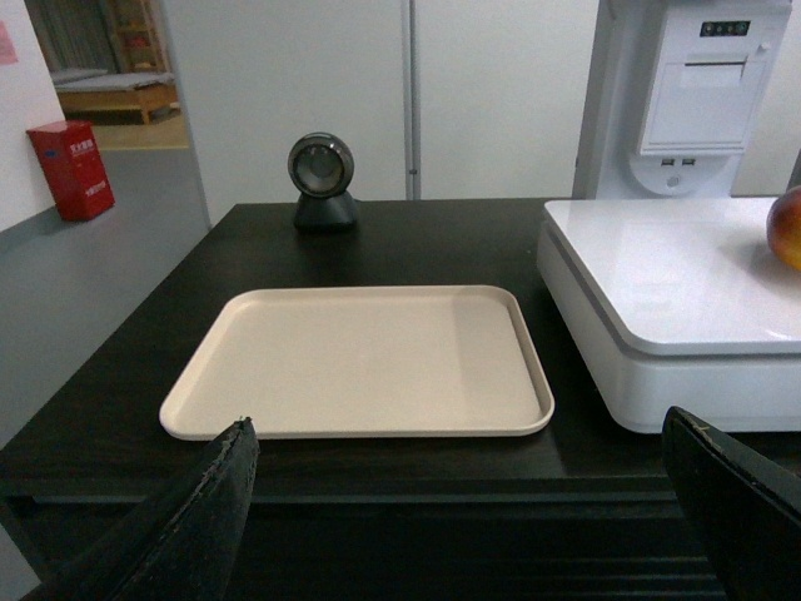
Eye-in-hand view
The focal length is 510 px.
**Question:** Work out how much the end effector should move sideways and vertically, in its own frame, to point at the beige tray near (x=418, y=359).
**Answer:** 0.1cm to the left and 20.0cm down

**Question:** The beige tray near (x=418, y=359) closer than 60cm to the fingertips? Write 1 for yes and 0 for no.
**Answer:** 1

